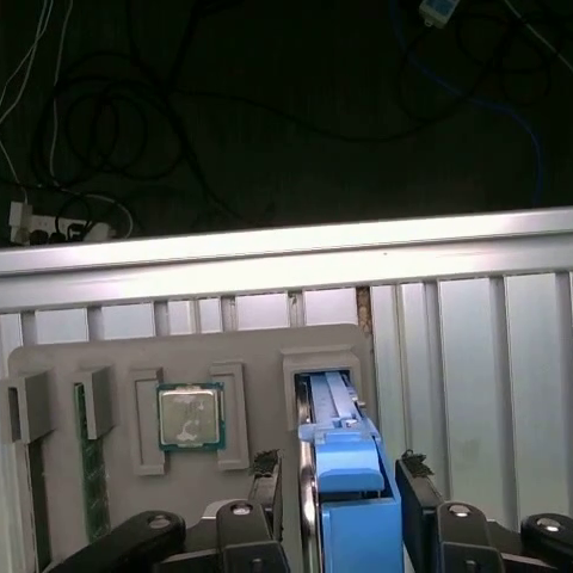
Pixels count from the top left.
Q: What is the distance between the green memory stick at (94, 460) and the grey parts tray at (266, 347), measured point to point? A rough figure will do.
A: 11 cm
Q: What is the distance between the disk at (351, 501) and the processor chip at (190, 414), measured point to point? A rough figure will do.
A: 15 cm
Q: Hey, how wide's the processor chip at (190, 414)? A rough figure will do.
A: 4 cm
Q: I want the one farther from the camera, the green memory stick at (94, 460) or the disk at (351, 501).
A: the green memory stick
